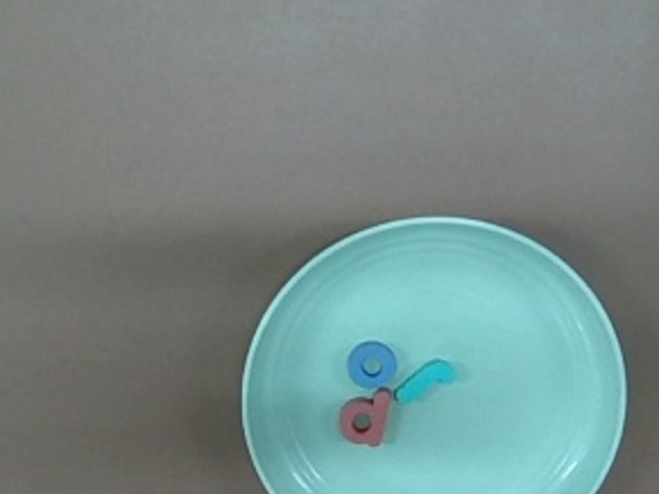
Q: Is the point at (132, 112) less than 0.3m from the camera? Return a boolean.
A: false
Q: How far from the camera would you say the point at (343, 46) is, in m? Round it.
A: It's 0.45m away.
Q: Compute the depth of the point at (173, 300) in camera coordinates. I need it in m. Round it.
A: The depth is 0.47m.
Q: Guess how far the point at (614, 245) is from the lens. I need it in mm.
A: Looks like 457mm.
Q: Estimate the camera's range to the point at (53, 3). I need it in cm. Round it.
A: Estimated at 45cm.
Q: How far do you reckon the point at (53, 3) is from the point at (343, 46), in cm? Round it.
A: roughly 14cm
